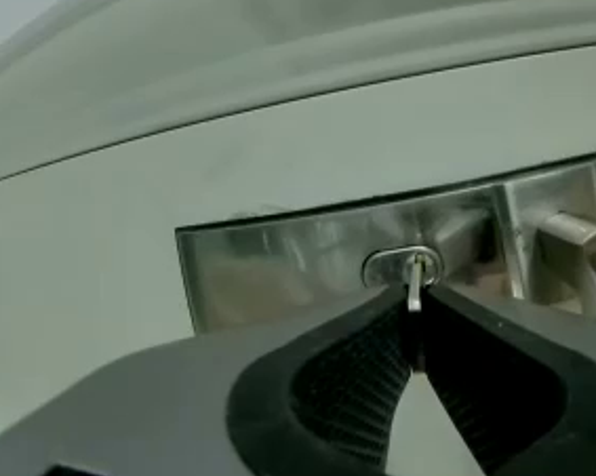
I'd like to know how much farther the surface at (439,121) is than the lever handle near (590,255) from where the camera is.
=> 6.1 cm
